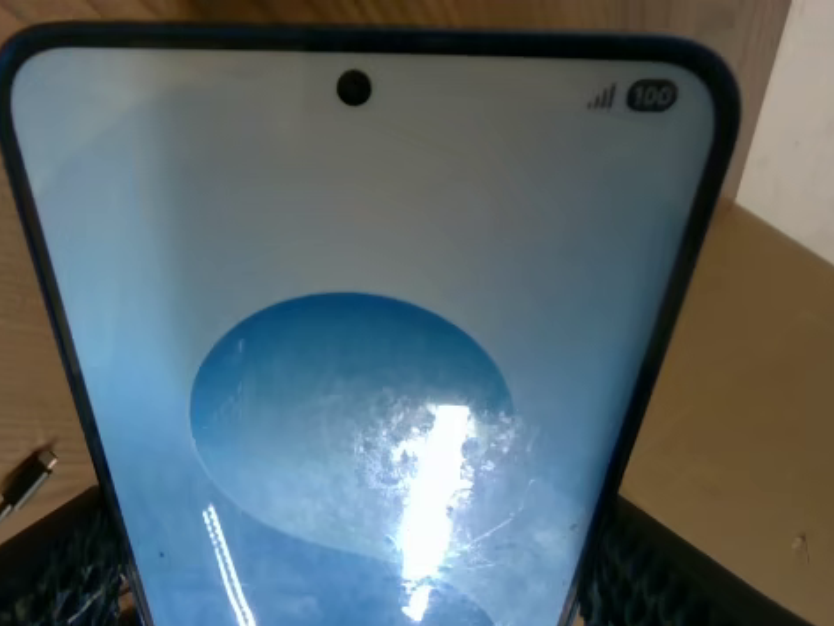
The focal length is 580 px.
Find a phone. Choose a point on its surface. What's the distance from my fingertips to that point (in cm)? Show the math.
Where the fingertips would meet: at (353, 521), depth ≈ 9.5 cm
Phone: at (364, 223), depth ≈ 6.5 cm
Ahead = object depth - fingertip depth = 6.5 - 9.5 = -3.0 cm
Right of the fingertips ≈ 0.2 cm
Down from the fingertips ≈ -4.5 cm
Distance = √(ahead² + right² + down²) = √((-3.0)² + 0.2² + (-4.5)²) = 5.4 cm
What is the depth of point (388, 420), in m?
0.077
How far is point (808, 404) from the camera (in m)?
0.734
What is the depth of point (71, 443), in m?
0.279
